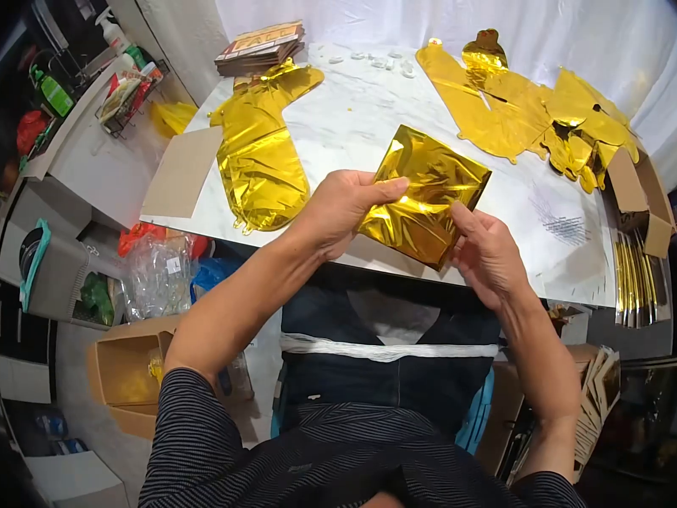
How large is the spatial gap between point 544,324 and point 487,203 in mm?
206

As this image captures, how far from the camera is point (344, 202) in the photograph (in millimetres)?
244

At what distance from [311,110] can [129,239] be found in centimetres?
88.7

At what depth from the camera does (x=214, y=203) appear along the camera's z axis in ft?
1.325

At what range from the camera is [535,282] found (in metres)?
0.308

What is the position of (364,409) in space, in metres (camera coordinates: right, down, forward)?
(0.040, 0.260, 0.378)

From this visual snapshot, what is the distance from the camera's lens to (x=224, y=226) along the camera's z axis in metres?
0.388

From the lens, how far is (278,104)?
0.466 m

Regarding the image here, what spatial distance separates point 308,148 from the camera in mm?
415

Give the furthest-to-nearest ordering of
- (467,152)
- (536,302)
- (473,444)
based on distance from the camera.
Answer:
1. (473,444)
2. (467,152)
3. (536,302)

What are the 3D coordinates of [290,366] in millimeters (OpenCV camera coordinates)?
(-103, 236, 505)

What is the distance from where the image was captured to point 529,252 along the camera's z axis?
0.321 metres

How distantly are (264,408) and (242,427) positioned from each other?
118 millimetres

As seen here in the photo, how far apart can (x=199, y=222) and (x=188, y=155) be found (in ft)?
0.579

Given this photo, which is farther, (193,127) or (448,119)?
(193,127)

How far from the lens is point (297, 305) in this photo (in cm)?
53.2

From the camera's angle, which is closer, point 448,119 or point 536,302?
point 536,302

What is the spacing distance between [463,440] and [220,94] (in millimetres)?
1088

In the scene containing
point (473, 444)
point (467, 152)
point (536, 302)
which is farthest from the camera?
point (473, 444)

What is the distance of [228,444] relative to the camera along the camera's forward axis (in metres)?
0.183

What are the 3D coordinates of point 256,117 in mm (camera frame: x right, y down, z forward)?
(-170, -277, 460)

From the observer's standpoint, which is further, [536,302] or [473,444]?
[473,444]

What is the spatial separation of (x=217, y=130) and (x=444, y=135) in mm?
454
